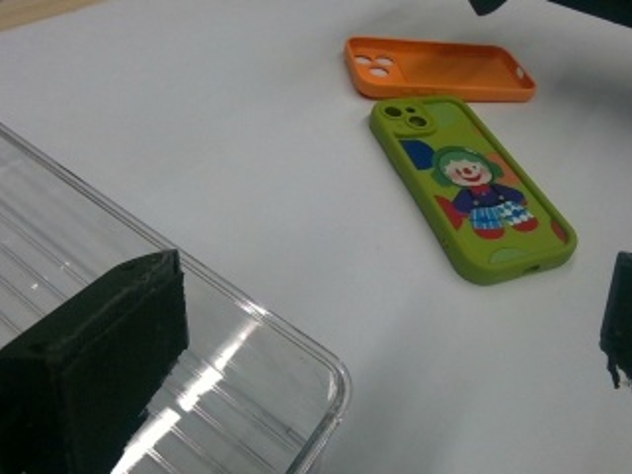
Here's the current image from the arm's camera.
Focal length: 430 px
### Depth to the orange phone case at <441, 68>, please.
0.355 m

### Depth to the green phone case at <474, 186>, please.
0.250 m

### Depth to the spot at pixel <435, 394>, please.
0.182 m

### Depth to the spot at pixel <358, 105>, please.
0.312 m

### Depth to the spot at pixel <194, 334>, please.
0.193 m

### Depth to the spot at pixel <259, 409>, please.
0.174 m

